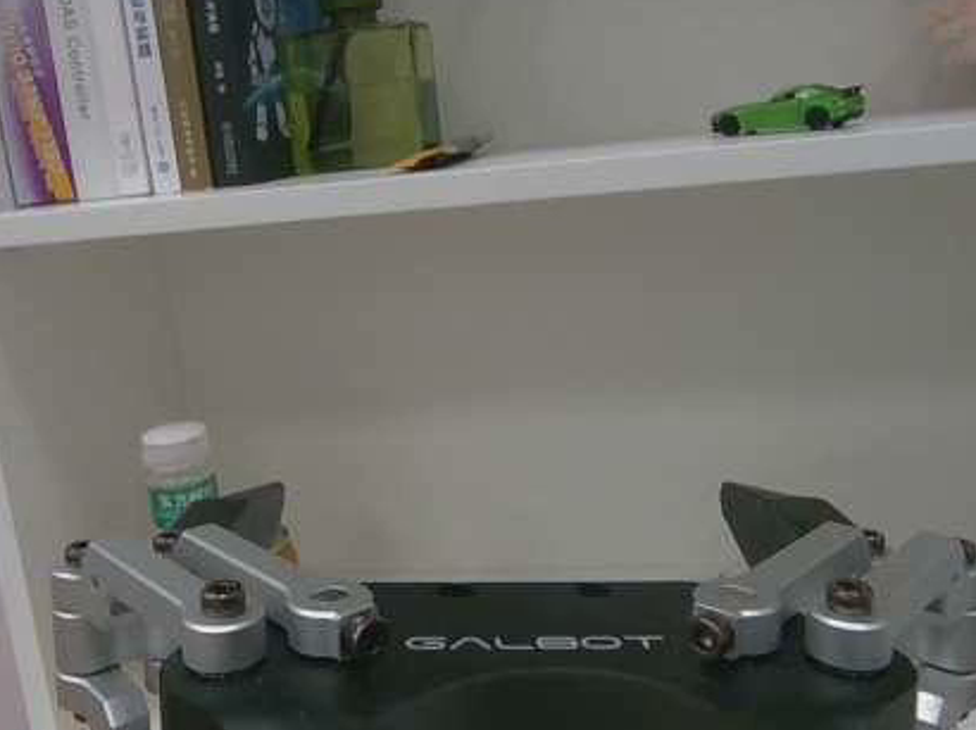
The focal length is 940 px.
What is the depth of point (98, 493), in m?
0.65
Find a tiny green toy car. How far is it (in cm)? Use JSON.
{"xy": [803, 108], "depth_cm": 50.0}
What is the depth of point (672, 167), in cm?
45.6
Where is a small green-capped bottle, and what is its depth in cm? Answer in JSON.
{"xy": [360, 77], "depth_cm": 58.2}
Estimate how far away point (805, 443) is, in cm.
71.1
